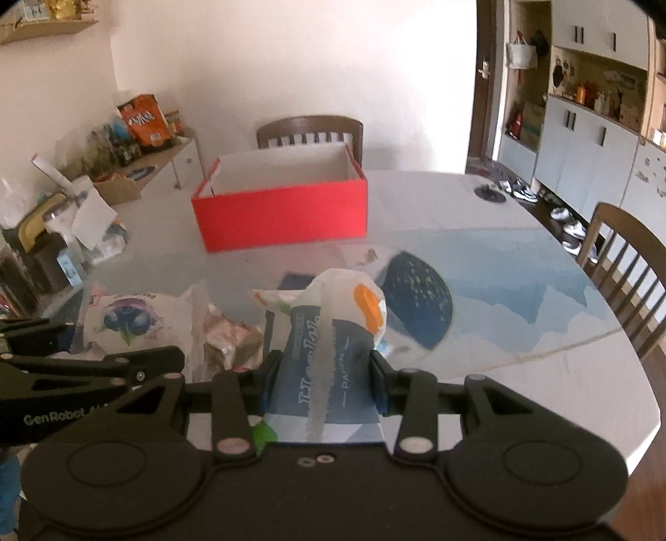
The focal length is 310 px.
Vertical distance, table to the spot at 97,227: 7 cm
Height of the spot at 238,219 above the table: 6 cm
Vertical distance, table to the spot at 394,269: 0 cm
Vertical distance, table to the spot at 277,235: 2 cm
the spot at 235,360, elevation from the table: 3 cm
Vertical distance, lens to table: 30 cm
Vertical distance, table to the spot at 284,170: 6 cm
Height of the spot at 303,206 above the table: 7 cm
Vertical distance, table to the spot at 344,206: 6 cm
